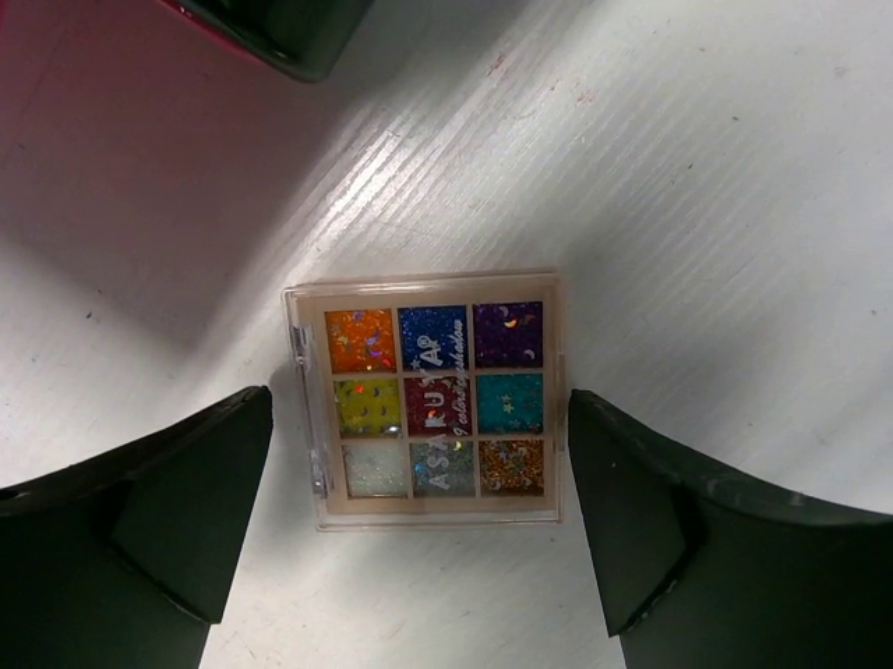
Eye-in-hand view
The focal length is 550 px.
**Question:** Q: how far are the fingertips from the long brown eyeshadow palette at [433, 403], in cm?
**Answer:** The gap is 0.5 centimeters.

